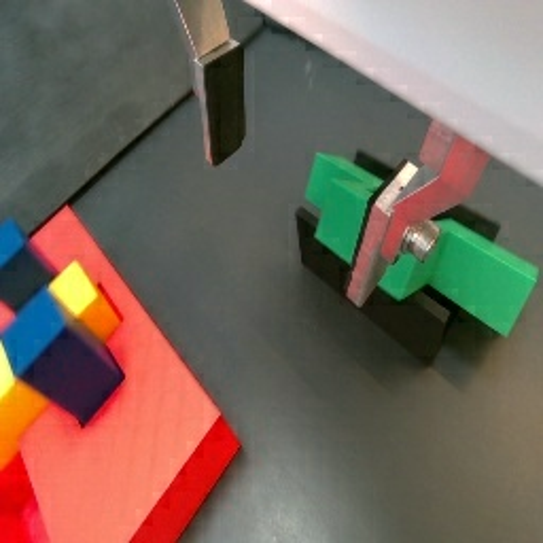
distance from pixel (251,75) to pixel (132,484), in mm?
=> About 406 millimeters.
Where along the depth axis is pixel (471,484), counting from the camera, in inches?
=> 7.8 inches from the camera.
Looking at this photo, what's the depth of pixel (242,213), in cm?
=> Its depth is about 34.0 centimeters.
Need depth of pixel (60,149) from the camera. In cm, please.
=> I'd estimate 39.5 centimeters.
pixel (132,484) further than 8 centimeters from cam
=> Yes
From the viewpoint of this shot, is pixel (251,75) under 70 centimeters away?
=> Yes
